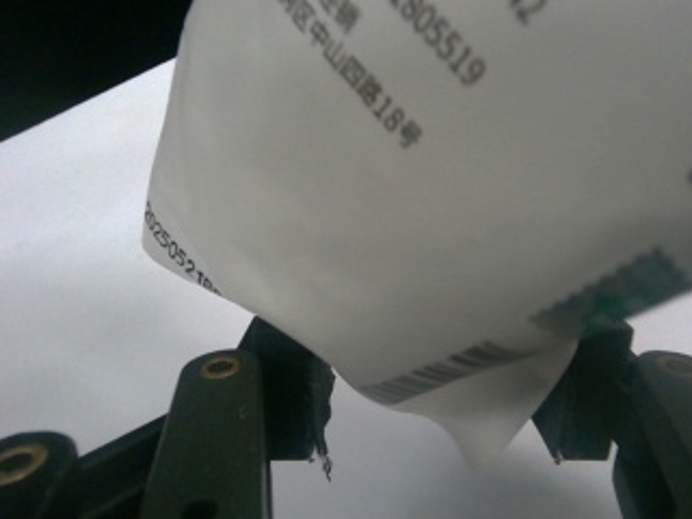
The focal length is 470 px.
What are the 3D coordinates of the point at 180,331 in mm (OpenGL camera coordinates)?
(-61, -27, -179)

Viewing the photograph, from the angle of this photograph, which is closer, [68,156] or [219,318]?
[219,318]

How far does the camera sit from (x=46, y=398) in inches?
6.60

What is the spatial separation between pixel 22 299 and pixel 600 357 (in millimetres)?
227

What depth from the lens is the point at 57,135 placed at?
33.6 cm

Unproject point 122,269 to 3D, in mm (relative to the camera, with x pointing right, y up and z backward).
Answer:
(-98, -4, -214)

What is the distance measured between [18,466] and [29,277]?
19.3 centimetres

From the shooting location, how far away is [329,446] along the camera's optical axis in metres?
0.135

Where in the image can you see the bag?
(483, 184)

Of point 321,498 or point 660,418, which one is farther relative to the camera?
point 321,498

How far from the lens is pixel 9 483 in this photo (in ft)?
0.182

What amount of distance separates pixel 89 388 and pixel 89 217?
0.115 meters

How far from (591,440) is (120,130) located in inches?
13.32

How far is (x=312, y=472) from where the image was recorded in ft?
0.428

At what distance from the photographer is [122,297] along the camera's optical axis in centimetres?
20.0

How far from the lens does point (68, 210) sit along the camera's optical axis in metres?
0.259

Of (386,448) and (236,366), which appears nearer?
(236,366)

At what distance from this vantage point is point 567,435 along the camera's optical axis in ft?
0.245
